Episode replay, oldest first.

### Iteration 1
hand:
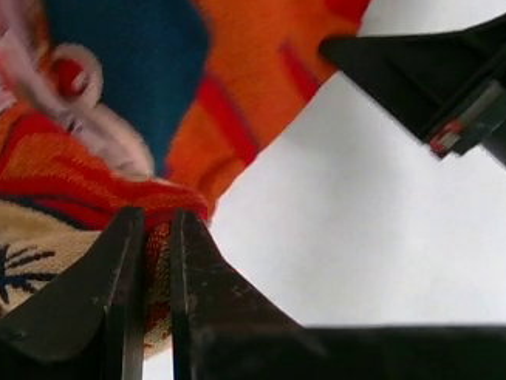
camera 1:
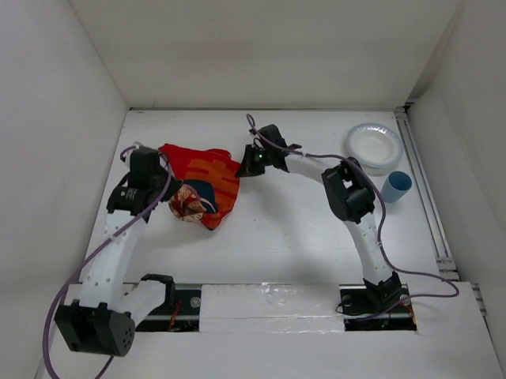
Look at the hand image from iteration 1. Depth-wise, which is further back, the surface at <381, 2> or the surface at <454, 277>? surface at <454, 277>

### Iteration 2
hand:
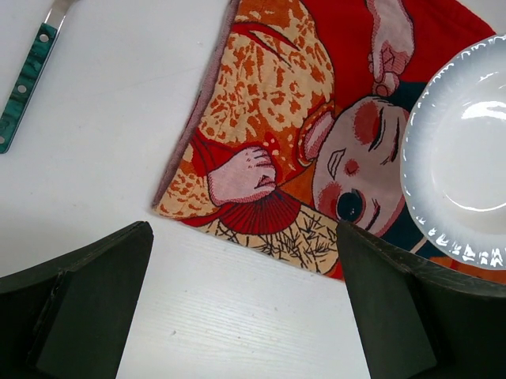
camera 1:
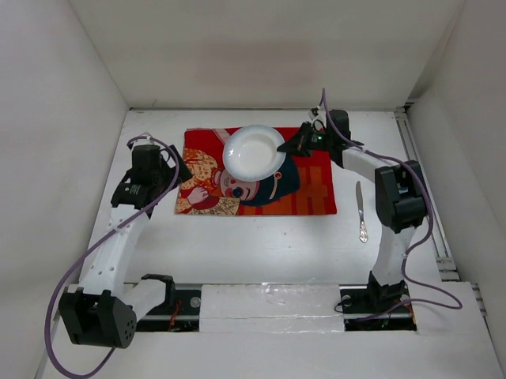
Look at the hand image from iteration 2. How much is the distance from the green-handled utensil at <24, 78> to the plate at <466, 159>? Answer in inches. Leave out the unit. 15.9
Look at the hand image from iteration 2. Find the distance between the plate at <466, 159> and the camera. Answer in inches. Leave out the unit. 11.7
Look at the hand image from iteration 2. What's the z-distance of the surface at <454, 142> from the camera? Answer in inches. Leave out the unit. 11.5
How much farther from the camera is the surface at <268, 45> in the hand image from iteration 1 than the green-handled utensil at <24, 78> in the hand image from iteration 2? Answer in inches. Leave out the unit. 3.6
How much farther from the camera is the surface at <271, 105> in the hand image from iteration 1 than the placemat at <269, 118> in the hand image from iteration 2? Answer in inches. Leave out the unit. 1.9
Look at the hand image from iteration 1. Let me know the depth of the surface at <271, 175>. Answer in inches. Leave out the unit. 15.4
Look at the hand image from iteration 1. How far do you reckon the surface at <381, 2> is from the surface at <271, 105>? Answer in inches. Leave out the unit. 4.4
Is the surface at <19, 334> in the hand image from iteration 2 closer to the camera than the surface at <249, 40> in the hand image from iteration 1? yes
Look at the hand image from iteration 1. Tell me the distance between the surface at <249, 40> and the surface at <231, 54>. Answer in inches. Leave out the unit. 0.5
